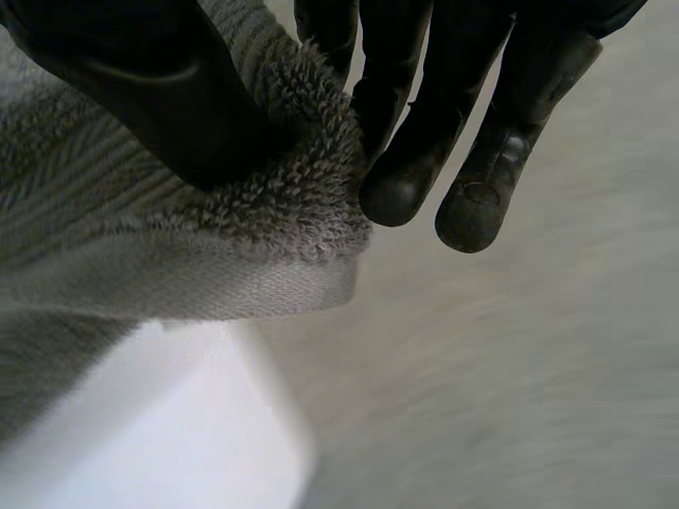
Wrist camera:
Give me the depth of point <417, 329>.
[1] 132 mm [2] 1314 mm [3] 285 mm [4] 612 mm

[4] 612 mm

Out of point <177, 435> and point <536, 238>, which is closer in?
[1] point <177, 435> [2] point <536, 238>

[1] point <177, 435>

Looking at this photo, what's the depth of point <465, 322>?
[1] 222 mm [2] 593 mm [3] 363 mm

[2] 593 mm

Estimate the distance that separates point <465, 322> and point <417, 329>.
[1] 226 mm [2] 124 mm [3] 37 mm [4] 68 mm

[4] 68 mm

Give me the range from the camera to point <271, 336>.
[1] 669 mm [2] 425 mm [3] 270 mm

[1] 669 mm

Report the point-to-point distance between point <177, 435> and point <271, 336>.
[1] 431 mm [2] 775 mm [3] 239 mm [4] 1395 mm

[3] 239 mm

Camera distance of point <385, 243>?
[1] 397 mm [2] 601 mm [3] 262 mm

[2] 601 mm

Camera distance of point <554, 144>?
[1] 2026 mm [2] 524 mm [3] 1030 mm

[2] 524 mm

